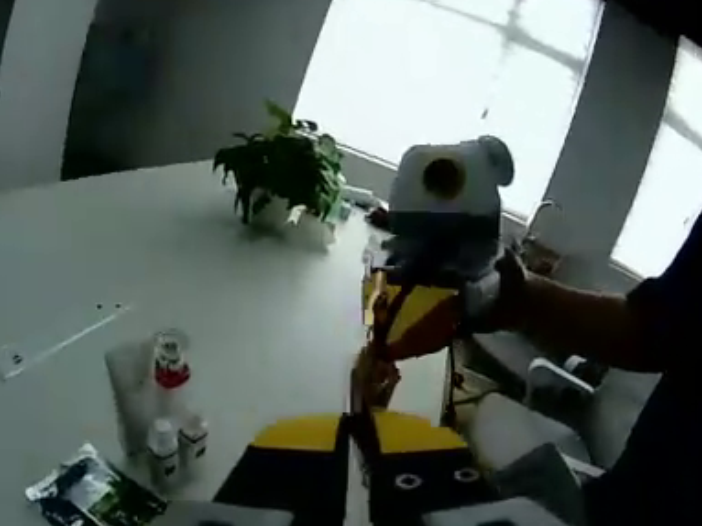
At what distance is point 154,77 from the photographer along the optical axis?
2.606 meters

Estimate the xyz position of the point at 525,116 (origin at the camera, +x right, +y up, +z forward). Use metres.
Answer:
(1.136, 0.935, 2.200)

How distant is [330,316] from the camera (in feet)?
2.772

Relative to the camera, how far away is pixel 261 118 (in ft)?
8.392

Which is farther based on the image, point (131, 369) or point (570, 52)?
point (570, 52)

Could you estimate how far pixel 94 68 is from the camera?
2671mm

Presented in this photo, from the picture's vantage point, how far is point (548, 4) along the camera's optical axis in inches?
74.87

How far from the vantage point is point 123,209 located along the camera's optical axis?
0.935 meters

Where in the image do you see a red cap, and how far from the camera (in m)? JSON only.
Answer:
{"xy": [173, 376], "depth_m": 0.367}

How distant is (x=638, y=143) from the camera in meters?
1.982

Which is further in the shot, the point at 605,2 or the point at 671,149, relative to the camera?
the point at 671,149

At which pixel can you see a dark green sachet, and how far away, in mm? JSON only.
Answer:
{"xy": [94, 497], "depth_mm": 293}

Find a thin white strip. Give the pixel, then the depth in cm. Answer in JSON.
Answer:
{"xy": [59, 339], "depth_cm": 46.6}

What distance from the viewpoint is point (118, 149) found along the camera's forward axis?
2.866m

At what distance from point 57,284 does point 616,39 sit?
3049 mm

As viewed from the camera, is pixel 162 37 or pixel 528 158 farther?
pixel 162 37

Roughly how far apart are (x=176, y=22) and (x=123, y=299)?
9.372 feet

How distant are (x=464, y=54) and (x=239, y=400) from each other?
243.7 centimetres

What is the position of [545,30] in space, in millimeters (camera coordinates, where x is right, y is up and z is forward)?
(1296, 1511, 1976)

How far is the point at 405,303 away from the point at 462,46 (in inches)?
100.00

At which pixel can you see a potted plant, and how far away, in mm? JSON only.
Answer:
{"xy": [286, 171], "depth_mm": 1048}
